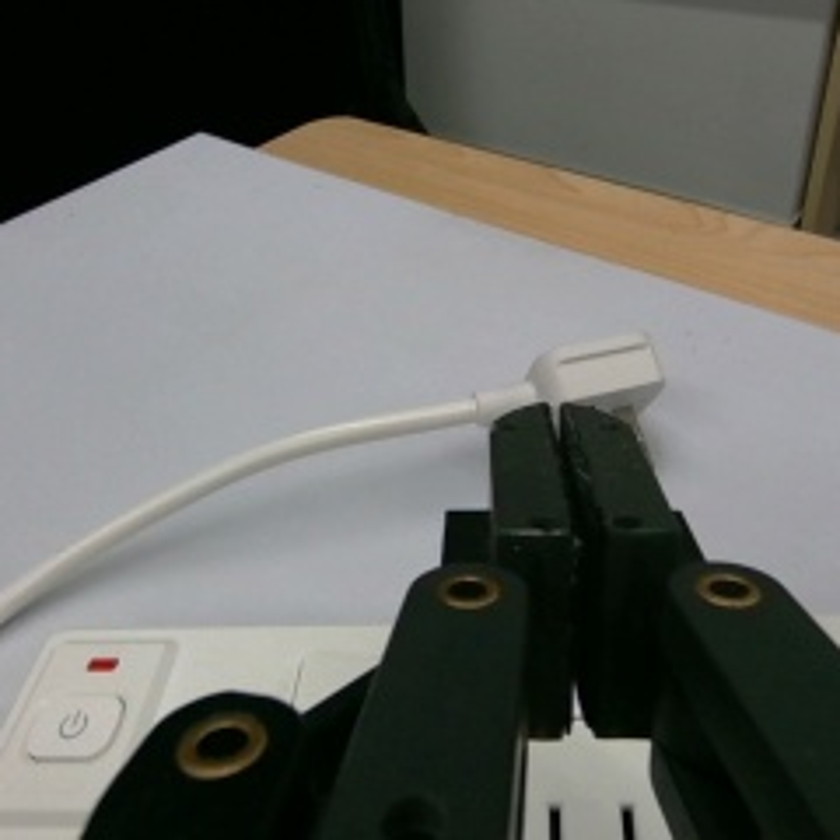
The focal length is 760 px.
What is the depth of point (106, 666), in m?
0.160
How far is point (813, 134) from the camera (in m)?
1.232
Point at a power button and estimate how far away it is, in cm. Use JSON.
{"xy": [75, 726], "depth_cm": 15.1}
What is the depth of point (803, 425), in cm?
23.1
